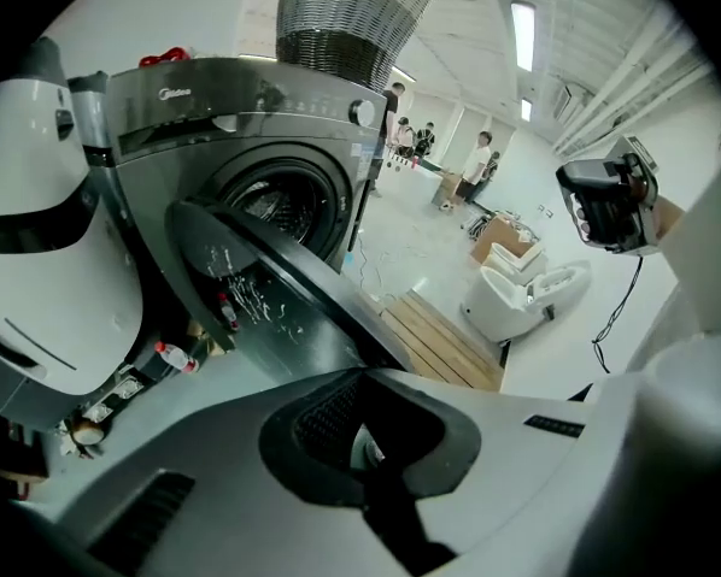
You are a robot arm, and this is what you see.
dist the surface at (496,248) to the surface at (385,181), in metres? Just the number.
2.222
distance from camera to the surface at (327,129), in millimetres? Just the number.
305
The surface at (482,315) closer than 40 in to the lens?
No.
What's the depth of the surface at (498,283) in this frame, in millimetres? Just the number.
1367
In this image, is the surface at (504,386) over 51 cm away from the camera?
Yes.
